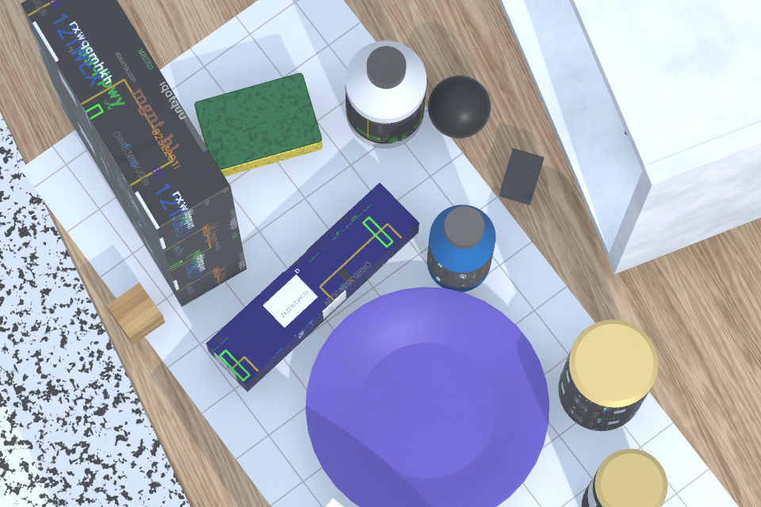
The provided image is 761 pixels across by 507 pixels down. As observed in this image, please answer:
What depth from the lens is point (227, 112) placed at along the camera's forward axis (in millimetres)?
2163

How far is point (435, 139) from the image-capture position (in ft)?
7.188

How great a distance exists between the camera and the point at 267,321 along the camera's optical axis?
2121 millimetres

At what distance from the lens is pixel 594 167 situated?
2.172m

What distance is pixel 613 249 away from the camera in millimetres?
2126

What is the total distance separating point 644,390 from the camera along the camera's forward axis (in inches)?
79.76

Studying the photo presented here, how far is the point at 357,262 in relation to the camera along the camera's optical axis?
213.1 centimetres

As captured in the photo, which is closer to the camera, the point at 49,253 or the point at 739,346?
the point at 739,346

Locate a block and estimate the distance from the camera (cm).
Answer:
(521, 177), 216.3 cm

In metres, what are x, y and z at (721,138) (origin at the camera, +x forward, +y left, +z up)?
(1.890, -0.234, 0.079)

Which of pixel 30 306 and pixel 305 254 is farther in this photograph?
pixel 30 306

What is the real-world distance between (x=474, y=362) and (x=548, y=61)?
250 mm

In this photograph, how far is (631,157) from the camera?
2.174 meters

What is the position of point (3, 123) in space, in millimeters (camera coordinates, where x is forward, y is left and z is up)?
(2854, 391, 135)

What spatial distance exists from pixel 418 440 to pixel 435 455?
17mm

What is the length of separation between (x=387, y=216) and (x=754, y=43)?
0.365 metres

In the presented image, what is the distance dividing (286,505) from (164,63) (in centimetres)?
36.9

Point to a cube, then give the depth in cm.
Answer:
(135, 314), 212.7 cm

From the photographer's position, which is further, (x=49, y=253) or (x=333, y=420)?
(x=49, y=253)
